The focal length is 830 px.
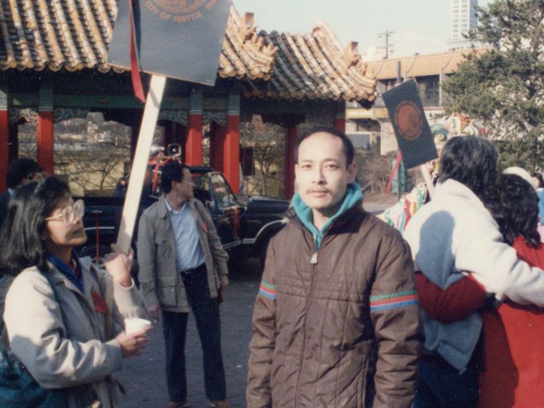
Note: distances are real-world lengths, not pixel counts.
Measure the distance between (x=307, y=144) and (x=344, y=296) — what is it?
582 millimetres

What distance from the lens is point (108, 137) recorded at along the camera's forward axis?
29.5 metres

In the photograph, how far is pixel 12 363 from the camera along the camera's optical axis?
2895 mm

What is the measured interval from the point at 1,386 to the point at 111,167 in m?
25.5

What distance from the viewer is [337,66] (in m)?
17.7

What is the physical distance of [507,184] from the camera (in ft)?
12.3

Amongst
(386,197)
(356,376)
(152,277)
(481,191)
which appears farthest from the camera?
(386,197)

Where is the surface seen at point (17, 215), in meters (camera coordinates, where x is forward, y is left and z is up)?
(3.04, 0.95, -0.04)

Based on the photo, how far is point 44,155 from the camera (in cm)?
1427

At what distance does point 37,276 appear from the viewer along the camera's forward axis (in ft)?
9.53

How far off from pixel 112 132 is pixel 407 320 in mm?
27354

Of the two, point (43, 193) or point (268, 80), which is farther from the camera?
point (268, 80)

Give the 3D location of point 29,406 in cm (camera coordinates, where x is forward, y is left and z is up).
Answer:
(286, 85, -71)

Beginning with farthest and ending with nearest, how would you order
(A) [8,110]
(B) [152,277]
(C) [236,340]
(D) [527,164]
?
1. (D) [527,164]
2. (A) [8,110]
3. (C) [236,340]
4. (B) [152,277]

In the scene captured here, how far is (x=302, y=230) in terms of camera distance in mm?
3129

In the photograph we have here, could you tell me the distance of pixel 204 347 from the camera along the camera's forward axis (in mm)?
5977

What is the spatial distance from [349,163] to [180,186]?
3055mm

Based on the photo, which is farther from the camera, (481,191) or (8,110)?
(8,110)

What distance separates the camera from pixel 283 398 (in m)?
3.02

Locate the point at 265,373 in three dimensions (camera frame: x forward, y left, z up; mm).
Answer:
(3133, 25, -638)

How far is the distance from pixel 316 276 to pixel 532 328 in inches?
43.4

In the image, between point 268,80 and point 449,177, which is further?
point 268,80

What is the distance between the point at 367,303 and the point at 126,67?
1.54 metres
